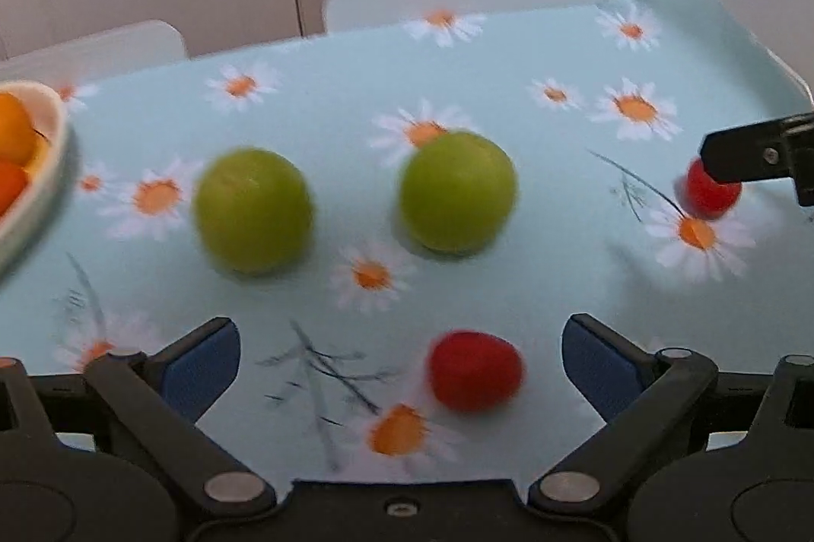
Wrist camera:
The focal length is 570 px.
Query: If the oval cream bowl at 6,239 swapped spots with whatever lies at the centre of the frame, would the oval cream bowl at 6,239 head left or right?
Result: right
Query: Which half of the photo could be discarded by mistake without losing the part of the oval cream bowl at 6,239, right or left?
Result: right
